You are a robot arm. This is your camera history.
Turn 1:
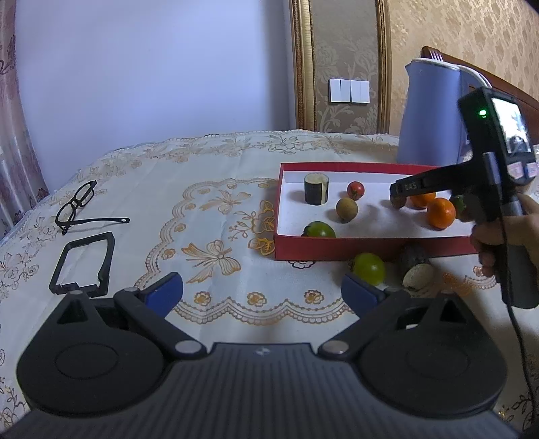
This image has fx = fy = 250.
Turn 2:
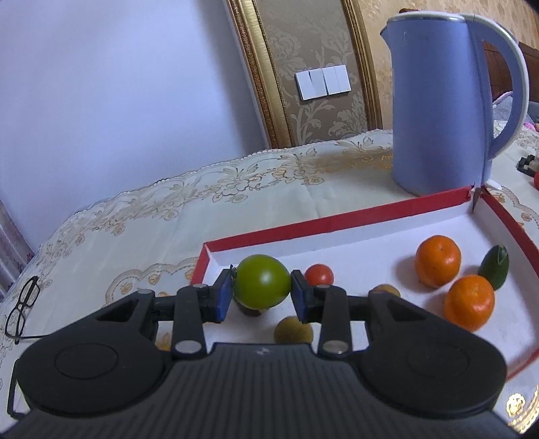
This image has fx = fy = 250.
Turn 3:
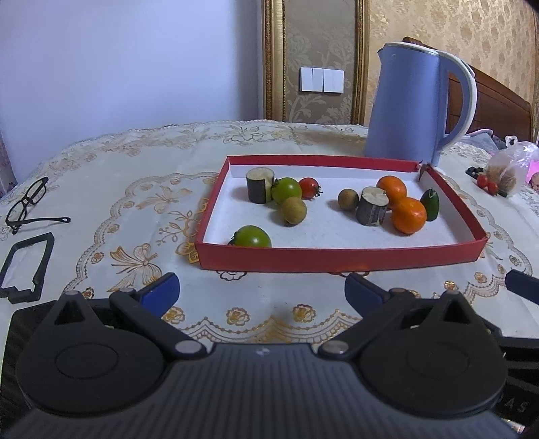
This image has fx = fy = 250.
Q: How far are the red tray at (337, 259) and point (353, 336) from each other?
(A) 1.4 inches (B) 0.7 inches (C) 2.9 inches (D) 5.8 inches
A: (D)
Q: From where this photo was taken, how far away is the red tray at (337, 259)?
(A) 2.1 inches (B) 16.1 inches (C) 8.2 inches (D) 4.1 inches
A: (C)
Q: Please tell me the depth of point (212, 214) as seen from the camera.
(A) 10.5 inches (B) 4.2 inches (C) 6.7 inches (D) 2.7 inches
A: (A)
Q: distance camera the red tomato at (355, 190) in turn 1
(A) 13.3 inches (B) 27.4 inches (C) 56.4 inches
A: (A)
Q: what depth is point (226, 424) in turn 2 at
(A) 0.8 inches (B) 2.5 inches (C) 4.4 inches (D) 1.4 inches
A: (D)
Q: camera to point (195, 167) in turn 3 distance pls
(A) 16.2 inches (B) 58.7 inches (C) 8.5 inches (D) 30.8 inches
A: (A)
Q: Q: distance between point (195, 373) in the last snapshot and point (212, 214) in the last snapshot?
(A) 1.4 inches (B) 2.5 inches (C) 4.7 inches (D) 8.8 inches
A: (D)
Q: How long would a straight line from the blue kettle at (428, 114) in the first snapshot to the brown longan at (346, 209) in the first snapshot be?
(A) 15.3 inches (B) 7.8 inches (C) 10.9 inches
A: (C)
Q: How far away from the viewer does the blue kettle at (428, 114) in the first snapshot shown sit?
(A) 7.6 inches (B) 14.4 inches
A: (B)
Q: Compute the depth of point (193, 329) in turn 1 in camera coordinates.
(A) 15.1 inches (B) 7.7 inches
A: (B)
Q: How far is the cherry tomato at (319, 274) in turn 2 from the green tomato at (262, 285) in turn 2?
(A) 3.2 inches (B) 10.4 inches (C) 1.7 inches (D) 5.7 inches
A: (A)
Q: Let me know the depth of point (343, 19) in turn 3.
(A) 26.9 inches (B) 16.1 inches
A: (A)
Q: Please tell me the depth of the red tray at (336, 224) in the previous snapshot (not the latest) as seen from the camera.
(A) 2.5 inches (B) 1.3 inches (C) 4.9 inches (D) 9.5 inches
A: (D)
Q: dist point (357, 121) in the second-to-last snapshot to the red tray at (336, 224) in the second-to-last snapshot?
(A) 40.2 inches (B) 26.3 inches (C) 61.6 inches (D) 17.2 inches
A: (B)
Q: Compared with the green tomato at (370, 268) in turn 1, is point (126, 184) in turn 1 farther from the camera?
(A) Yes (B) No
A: (A)
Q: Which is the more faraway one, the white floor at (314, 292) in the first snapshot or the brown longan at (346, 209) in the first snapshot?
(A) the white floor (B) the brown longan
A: (B)
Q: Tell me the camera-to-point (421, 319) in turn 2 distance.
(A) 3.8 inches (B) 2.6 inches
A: (B)
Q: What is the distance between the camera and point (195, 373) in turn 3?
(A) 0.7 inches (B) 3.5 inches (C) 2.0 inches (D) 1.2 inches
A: (C)
